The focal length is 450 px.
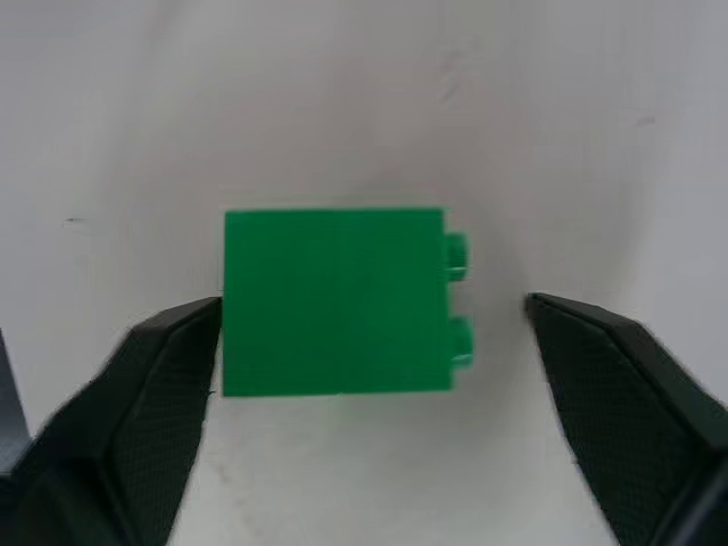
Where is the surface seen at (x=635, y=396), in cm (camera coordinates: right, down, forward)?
(4.1, 1.9, 6.6)

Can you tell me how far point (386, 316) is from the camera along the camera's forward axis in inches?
3.23

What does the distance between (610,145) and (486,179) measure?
0.108ft

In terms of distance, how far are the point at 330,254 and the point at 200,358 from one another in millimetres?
30

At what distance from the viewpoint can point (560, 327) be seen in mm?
87

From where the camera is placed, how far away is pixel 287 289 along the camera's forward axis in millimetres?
83

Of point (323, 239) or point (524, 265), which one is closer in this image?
point (323, 239)

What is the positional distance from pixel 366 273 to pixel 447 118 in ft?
0.178

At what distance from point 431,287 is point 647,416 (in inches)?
1.52

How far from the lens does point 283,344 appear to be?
0.082 metres

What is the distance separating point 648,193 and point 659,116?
2.1cm

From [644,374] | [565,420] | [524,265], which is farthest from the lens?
[524,265]

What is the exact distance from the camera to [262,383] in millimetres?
81

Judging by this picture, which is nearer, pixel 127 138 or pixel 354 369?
pixel 354 369

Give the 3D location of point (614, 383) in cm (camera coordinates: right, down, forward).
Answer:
(4.1, 1.8, 7.1)

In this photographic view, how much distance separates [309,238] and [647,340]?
59mm

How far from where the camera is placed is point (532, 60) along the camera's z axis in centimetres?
11.6

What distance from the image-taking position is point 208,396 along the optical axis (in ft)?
0.263

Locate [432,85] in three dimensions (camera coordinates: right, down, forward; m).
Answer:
(0.019, -0.048, 0.115)

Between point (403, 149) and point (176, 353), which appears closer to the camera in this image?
point (176, 353)

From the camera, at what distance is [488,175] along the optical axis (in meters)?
0.112

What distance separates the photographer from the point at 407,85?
116mm

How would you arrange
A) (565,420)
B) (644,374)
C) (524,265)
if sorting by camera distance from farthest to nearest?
1. (524,265)
2. (565,420)
3. (644,374)
